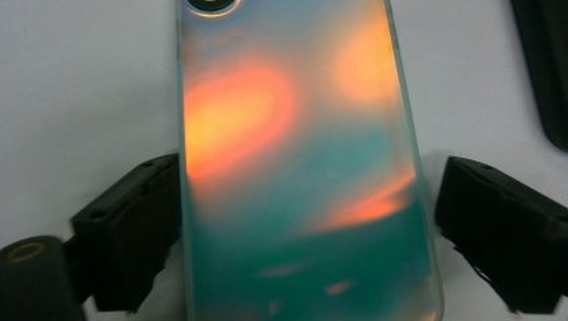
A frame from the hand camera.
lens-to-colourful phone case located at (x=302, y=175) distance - 9cm
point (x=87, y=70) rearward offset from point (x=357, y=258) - 2cm
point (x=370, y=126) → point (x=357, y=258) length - 4cm
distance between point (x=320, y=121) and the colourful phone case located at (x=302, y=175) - 2cm
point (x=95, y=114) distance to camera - 10cm
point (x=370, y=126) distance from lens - 9cm
